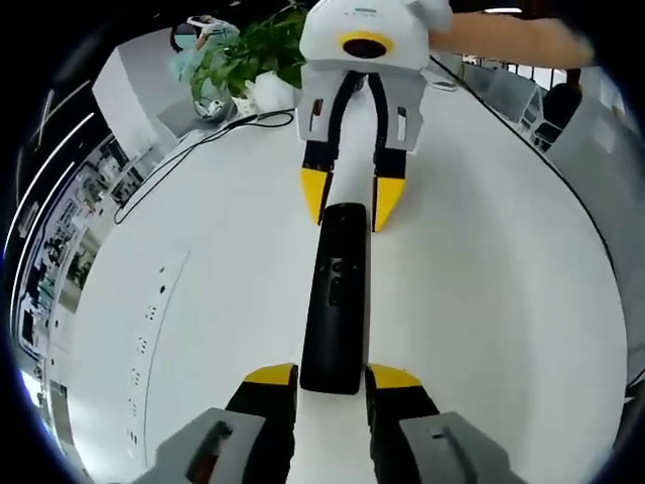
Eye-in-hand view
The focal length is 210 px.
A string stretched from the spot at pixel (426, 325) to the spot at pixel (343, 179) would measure 17.7 centimetres.
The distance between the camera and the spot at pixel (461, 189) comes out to 19.7 centimetres.
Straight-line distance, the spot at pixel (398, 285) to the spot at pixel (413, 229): 5.7 centimetres.
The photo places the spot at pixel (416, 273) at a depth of 15.7 centimetres.
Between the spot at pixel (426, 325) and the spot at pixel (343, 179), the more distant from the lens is the spot at pixel (343, 179).
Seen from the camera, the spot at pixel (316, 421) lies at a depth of 11.2 centimetres.
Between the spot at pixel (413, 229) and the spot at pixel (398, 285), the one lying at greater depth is the spot at pixel (413, 229).
